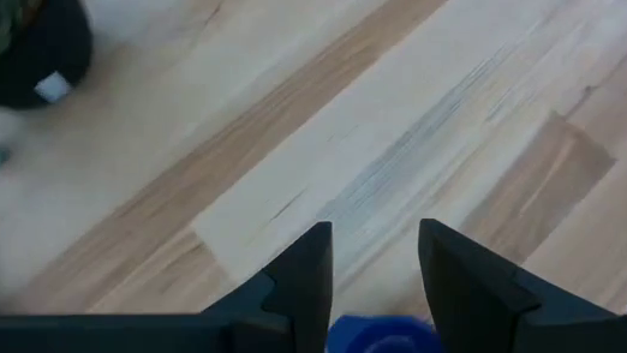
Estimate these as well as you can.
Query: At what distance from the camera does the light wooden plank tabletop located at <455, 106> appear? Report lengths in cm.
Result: Approx. 22.7 cm
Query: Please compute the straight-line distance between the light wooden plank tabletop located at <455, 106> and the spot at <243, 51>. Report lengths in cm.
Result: Approx. 13.8 cm
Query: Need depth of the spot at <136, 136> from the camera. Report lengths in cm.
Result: Approx. 24.0 cm
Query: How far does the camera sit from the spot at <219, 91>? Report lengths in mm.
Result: Approx. 244 mm
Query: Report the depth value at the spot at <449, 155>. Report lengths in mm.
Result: Approx. 219 mm
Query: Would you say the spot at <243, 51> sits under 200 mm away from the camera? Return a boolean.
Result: False
